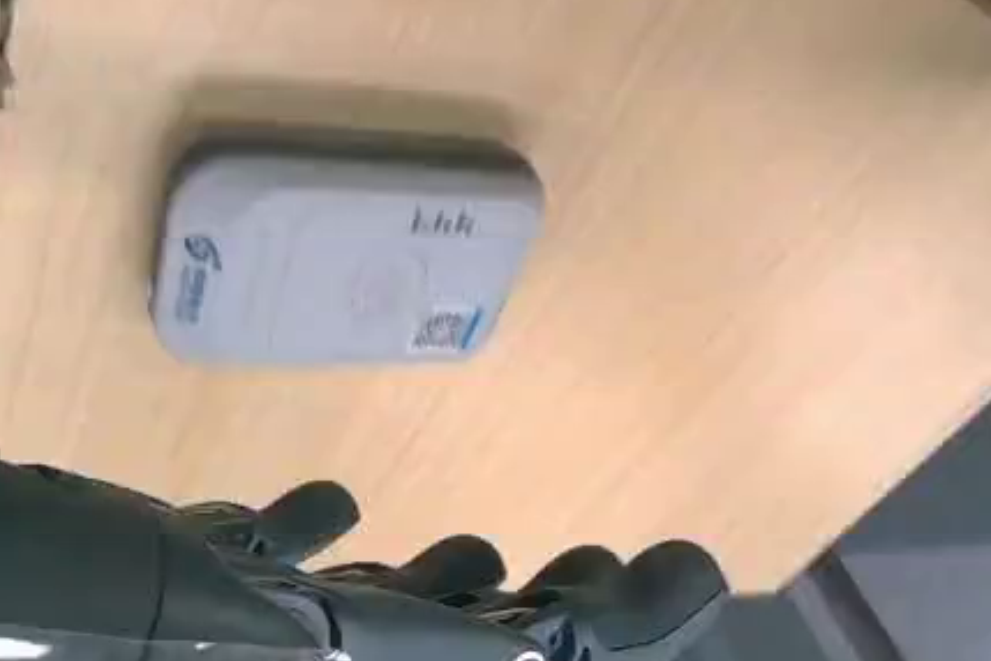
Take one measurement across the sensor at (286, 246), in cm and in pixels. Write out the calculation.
Real size ≈ 12.6 cm
Endpoints: (158, 241), (525, 258)
Size in the image = √((525 - 158)² + (258 - 241)²) = 367 px
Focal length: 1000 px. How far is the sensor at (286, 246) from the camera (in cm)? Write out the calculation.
Distance from the camera = focal length · real size / size in the image = 1000 · 12.6 / 367 = 34.3 cm
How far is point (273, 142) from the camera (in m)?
0.312
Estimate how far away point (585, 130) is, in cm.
36.5
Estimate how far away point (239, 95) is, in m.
0.302
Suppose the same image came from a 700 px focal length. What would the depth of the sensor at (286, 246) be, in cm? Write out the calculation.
Distance from the camera = focal length · real size / size in the image = 700 · 12.6 / 367 = 24.0 cm
